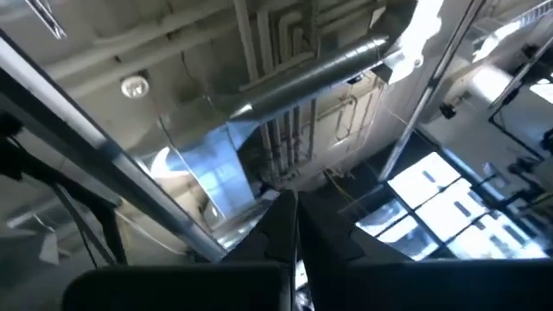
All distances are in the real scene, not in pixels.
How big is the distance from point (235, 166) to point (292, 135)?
3.391 feet

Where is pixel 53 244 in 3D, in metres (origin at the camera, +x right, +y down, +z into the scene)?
(-1.860, 0.760, 2.331)

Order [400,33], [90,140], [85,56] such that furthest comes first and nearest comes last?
[400,33], [85,56], [90,140]

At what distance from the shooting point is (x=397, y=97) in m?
3.966

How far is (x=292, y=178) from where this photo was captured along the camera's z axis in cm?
426.5

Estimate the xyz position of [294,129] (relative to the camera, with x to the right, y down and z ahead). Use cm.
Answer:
(22.1, -29.8, 338.8)

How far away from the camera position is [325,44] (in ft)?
8.542

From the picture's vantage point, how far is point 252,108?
2.282 metres

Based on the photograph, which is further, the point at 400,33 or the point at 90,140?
the point at 400,33

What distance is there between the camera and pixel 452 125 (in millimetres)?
4414

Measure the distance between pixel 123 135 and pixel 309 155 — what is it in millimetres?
2461

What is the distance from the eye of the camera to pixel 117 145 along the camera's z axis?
5.208 ft

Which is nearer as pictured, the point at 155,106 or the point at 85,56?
the point at 85,56

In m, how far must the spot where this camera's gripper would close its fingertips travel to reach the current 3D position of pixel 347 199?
4.885

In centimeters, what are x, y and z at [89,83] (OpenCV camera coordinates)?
(-116.1, -44.0, 174.1)

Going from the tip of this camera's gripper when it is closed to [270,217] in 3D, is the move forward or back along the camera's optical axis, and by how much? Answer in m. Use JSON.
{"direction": "back", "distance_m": 0.029}

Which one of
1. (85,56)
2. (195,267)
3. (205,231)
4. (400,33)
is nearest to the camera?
(195,267)

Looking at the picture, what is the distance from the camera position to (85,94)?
180.4cm

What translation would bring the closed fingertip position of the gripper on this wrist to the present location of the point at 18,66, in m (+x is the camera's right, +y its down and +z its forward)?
(-0.943, -0.337, 0.904)

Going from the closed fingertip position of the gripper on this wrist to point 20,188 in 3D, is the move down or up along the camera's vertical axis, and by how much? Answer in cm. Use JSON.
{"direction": "down", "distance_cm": 21.1}

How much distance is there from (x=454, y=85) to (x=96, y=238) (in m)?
4.915

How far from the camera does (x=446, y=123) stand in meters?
4.472

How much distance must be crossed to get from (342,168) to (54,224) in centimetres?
393.7

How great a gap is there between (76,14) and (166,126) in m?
0.903

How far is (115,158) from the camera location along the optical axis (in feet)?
5.186

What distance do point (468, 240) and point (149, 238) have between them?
4340 millimetres

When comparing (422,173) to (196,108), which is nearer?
(196,108)
